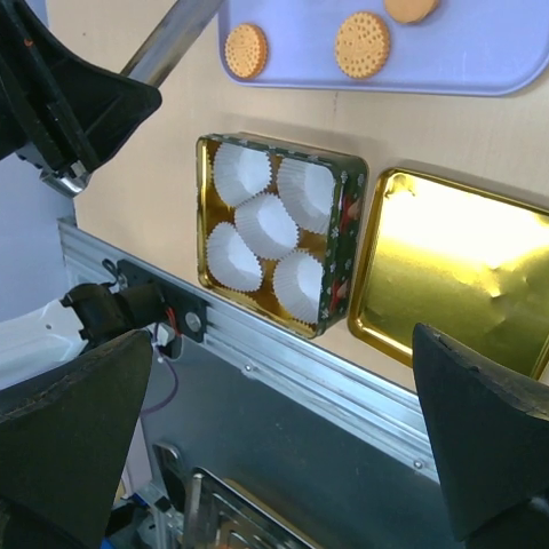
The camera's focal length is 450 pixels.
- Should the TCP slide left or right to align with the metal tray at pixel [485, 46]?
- right
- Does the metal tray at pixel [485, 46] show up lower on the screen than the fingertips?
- no
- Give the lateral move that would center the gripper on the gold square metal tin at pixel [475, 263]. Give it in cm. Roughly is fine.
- right 15 cm
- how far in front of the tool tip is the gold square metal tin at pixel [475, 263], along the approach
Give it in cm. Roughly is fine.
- 16 cm
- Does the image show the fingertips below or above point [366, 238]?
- below
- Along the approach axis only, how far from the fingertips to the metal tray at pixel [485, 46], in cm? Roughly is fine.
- 24 cm
